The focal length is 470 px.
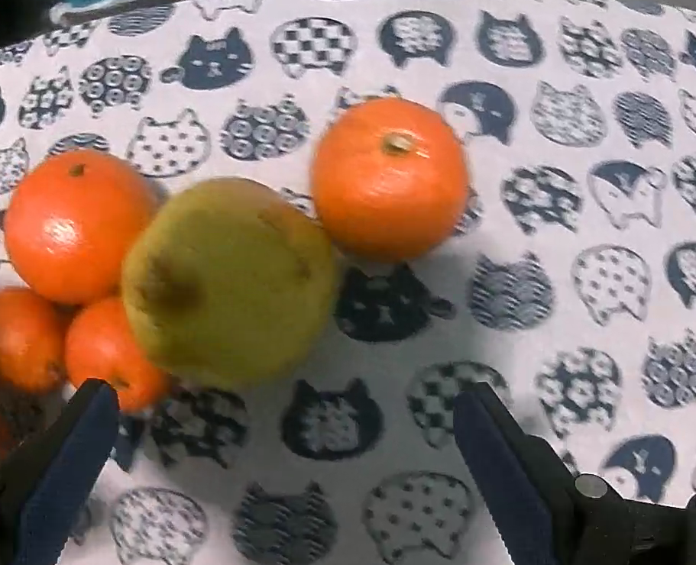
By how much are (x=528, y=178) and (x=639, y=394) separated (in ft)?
0.365

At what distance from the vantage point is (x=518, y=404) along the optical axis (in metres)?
0.179

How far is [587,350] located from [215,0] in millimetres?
251

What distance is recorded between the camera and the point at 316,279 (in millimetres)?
146

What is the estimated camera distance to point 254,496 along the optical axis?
0.548 ft

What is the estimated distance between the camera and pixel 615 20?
0.705 feet

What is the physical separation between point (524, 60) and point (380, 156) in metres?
0.125

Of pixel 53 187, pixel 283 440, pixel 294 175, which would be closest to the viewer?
pixel 53 187

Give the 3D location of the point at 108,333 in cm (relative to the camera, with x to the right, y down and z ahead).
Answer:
(-8.2, 1.8, 14.7)

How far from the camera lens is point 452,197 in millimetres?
160

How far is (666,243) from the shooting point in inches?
7.65

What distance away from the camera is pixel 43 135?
207 mm

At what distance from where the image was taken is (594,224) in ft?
0.657

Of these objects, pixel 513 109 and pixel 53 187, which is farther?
pixel 513 109

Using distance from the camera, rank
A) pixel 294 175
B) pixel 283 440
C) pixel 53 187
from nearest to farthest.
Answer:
1. pixel 53 187
2. pixel 283 440
3. pixel 294 175

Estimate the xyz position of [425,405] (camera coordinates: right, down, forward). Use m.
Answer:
(0.031, 0.048, 0.180)

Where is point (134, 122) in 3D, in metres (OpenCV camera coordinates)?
(-0.107, -0.081, 0.211)

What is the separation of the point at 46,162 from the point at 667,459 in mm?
289

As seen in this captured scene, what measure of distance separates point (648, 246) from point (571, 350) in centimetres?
6.9

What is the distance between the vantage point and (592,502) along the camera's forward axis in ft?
0.233

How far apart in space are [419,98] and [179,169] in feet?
0.393

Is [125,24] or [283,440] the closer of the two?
[283,440]

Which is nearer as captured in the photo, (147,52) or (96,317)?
(96,317)
